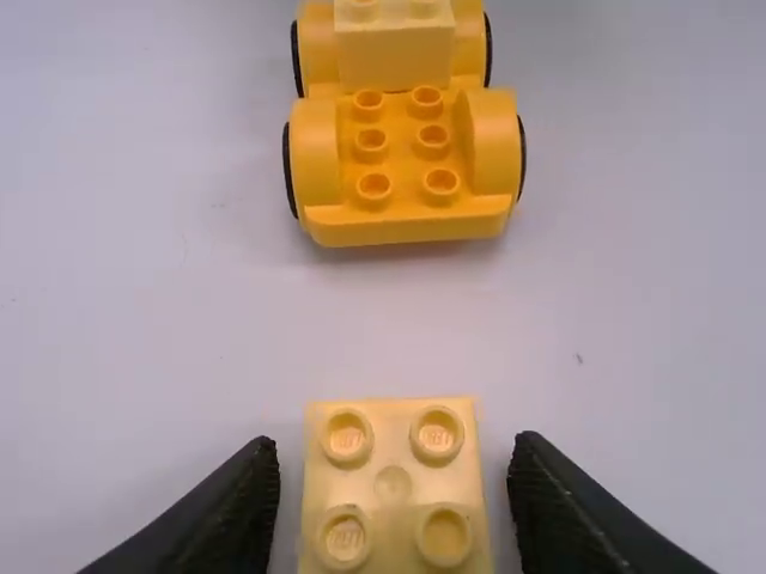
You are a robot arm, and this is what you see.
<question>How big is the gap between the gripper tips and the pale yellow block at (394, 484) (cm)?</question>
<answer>1.4</answer>
